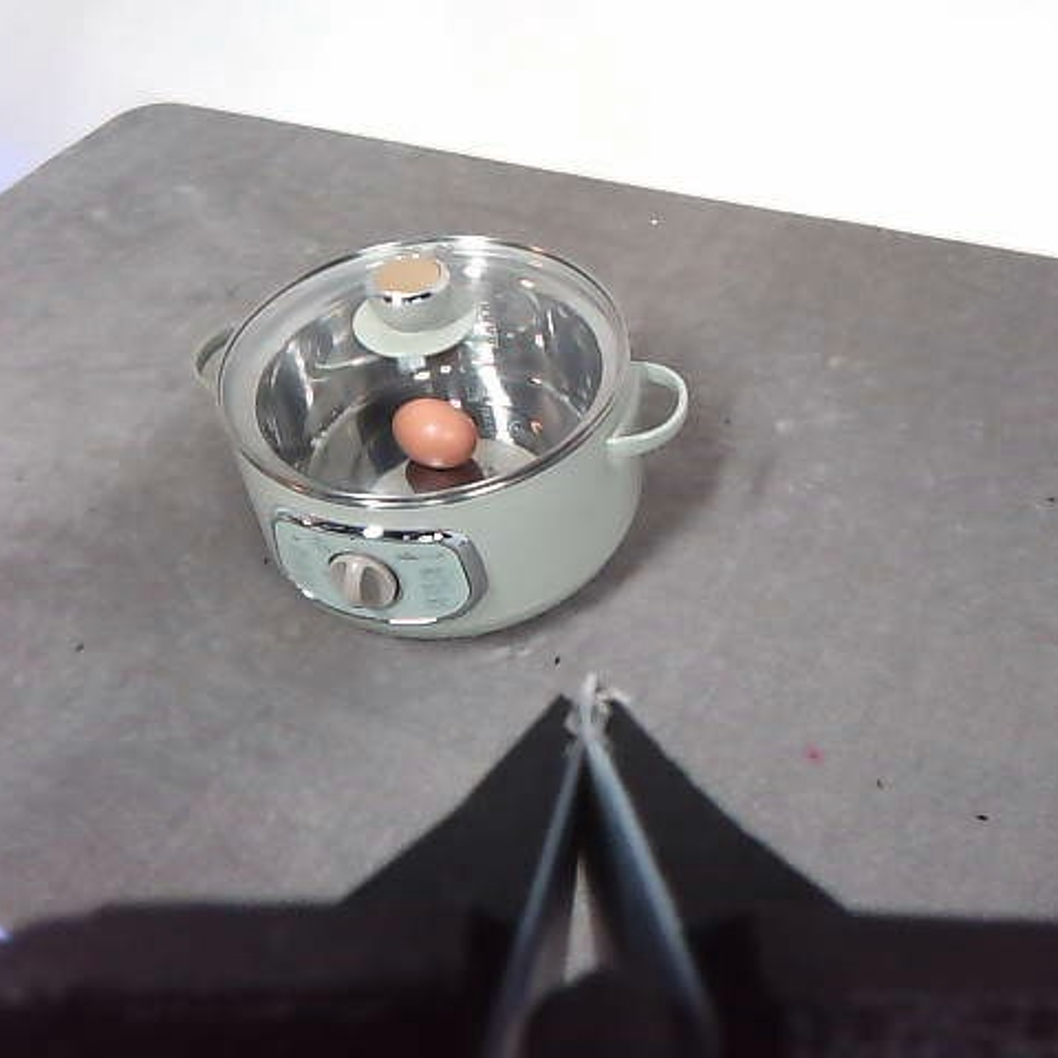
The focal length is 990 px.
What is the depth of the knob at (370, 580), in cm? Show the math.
Real size ≈ 3.5 cm
Edge pixels: (333, 580), (397, 580)
Size in the image = 397 − 333 = 64 px
Distance from the camera = focal length × real size / size in the image = 990 × 3.5 / 64 = 54.1 cm
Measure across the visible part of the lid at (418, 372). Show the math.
Real size ≈ 23.6 cm
Edge pixels: (218, 393), (626, 351)
Size in the image = √((626 − 218)² + (393 − 351)²) = 410 px
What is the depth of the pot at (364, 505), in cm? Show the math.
Real size ≈ 22.6 cm
Edge pixels: (256, 510), (630, 358)
Size in the image = √((630 − 256)² + (510 − 358)²) = 404 px
Distance from the camera = focal length × real size / size in the image = 990 × 22.6 / 404 = 55.4 cm
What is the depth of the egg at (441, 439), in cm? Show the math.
Real size ≈ 5.2 cm
Edge pixels: (405, 403), (464, 462)
Size in the image = √((464 − 405)² + (462 − 403)²) = 83 px
Distance from the camera = focal length × real size / size in the image = 990 × 5.2 / 83 = 62.0 cm
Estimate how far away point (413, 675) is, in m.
0.593
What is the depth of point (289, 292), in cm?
61.5
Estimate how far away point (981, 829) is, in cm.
51.3
